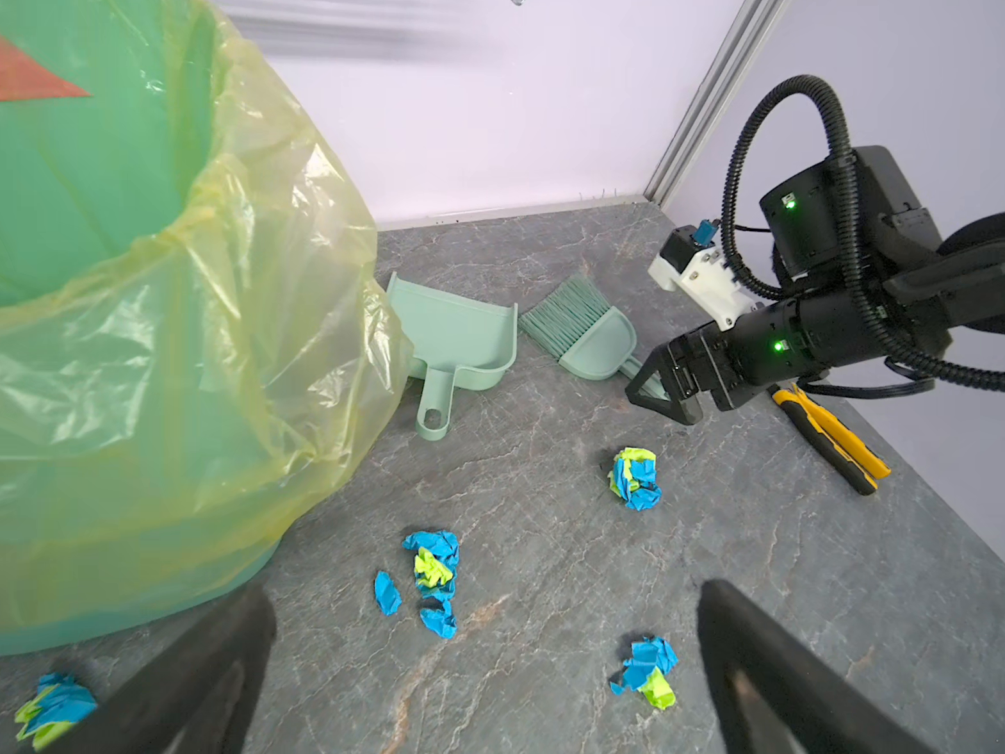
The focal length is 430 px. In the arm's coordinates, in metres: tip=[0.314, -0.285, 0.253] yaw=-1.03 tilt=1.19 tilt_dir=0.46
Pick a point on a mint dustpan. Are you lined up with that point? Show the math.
Mint dustpan: at (465, 339)
Going straight down, the gripper lands at: (389, 714)
Gap right in the image ≈ 0.043 m
Gap up in the image ≈ 0.299 m
Image right, in the arm's axes = (cos(yaw), sin(yaw)) = (cos(-1.03), sin(-1.03)) = (0.515, -0.857)
Image up, in the arm's axes = (-sin(yaw), cos(yaw)) = (0.857, 0.515)
Move = gap right × image right + gap up × image up = 0.043 × (0.515, -0.857) + 0.299 × (0.857, 0.515) = (0.278, 0.117) m
Target = tip + move = (0.314, -0.285) + (0.278, 0.117) = (0.592, -0.168) m
Distance to move = √(0.278² + 0.117²) = 0.302 m
Lined up (within 0.02 m)? 0.302 ≥ 0.02, so no
